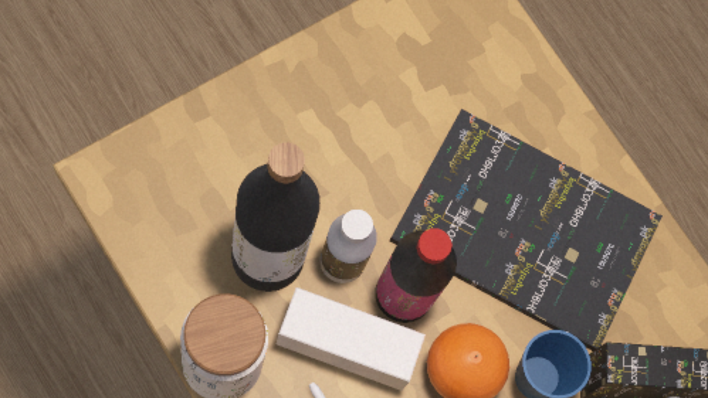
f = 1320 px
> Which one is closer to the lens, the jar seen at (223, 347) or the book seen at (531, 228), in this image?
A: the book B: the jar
B: the jar
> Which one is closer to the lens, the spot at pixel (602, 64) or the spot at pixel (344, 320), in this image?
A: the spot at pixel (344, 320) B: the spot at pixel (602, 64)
A: the spot at pixel (344, 320)
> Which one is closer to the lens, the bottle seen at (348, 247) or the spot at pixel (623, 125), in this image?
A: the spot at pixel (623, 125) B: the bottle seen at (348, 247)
B: the bottle seen at (348, 247)
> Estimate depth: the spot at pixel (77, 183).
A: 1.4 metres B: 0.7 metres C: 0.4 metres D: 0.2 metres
A: 1.4 metres
